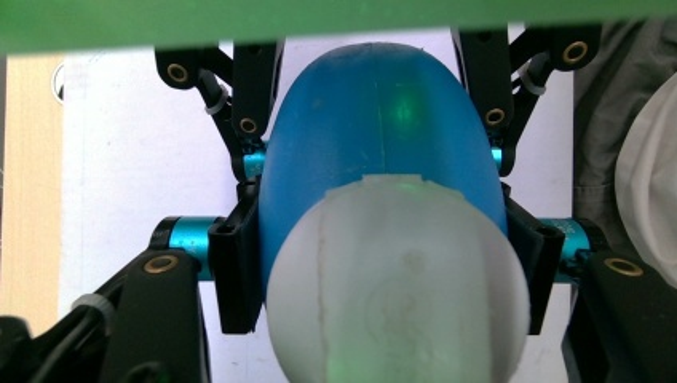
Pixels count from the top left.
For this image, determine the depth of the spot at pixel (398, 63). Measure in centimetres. 8 centimeters
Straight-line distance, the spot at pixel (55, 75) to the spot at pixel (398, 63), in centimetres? 45 centimeters
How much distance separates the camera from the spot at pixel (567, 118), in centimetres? 32 centimeters
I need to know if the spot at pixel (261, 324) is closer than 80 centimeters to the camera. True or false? true
